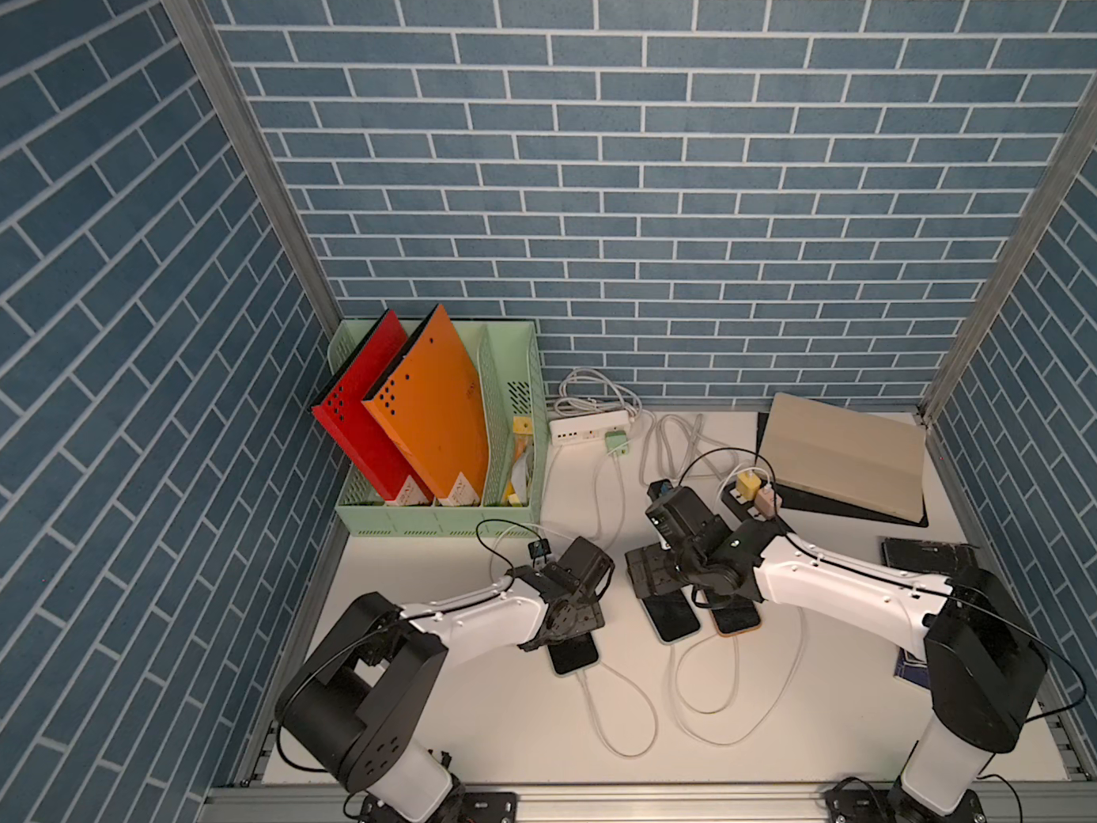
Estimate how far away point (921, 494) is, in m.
1.09
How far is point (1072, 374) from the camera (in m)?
0.88
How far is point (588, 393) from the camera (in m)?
1.23
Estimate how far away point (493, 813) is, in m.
0.76
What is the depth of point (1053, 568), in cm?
91.8
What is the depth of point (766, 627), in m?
0.93
